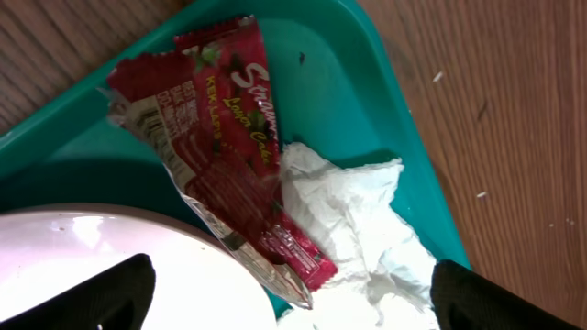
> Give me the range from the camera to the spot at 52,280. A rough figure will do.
14 centimeters
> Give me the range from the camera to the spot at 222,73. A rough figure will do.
11 centimeters
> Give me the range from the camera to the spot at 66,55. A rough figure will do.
11 centimeters
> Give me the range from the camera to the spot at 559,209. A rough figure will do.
23 centimeters
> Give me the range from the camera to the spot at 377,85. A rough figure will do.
13 centimeters
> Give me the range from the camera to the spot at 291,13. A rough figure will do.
12 centimeters
